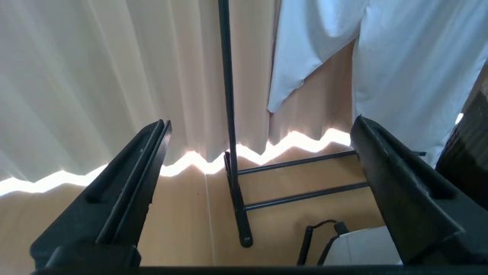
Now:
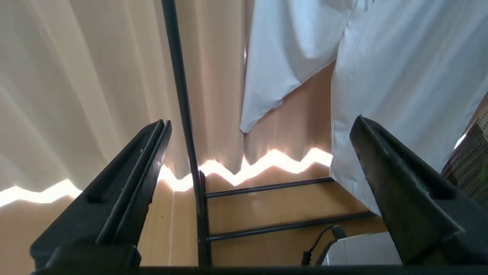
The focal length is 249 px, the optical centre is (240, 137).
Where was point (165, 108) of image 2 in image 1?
[199, 92]
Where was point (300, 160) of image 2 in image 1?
[318, 139]
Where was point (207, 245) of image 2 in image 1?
[243, 214]
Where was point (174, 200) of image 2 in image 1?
[206, 180]
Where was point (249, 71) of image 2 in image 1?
[278, 52]
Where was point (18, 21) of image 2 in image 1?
[80, 16]
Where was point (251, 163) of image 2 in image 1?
[274, 144]
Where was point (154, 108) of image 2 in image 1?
[190, 92]
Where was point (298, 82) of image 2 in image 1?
[320, 62]
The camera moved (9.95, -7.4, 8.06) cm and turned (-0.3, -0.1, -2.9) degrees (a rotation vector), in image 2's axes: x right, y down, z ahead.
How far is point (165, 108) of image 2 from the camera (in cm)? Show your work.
In image 1: (199, 92)
Lens distortion: small
Corrected for the turn = (199, 92) rotated by (0.3, 0.1, 2.9) degrees = (202, 89)
Parallax in x = 202 − 165 = 37 px
Pixels from centre = 202 − 240 = -38 px
Depth = (focal length × move right − pixels from centre × move ahead) ÷ parallax = (249 × 9.95 − (-38) × 8.06) ÷ 37 = (2477.55 − (-306.28)) ÷ 37 = 2783.83 ÷ 37 = 75.2 cm
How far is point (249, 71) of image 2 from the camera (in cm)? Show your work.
In image 1: (278, 52)
Lens distortion: small
Corrected for the turn = (278, 52) rotated by (0.3, 0.1, 2.9) degrees = (283, 53)
Parallax in x = 283 − 249 = 34 px
Pixels from centre = 283 − 240 = 43 px
Depth = (focal length × move right − pixels from centre × move ahead) ÷ parallax = (249 × 9.95 − 43 × 8.06) ÷ 34 = (2477.55 − 346.58) ÷ 34 = 2130.97 ÷ 34 = 62.7 cm
